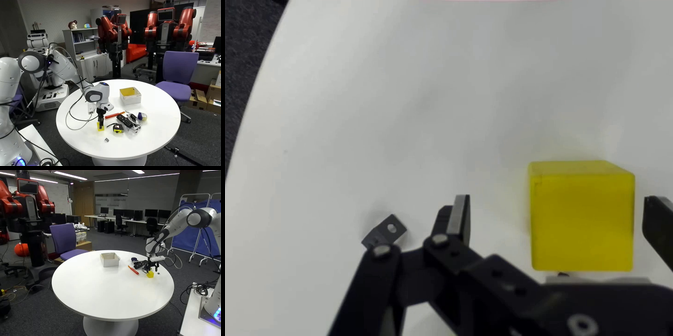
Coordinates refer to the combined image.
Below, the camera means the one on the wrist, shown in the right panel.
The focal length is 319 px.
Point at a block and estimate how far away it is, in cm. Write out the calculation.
Position in the image: (582, 221)
Edge pixels: (530, 217), (634, 215)
Span in pixels = √((634 - 530)² + (217 - 215)²) = 104 px
Real span ≈ 5.0 cm
Distance = focal length × real span / span in pixels = 319 × 5.0 / 104 = 15.3 cm
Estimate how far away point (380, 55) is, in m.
0.20
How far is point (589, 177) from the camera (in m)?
0.15
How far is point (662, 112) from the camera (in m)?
0.19
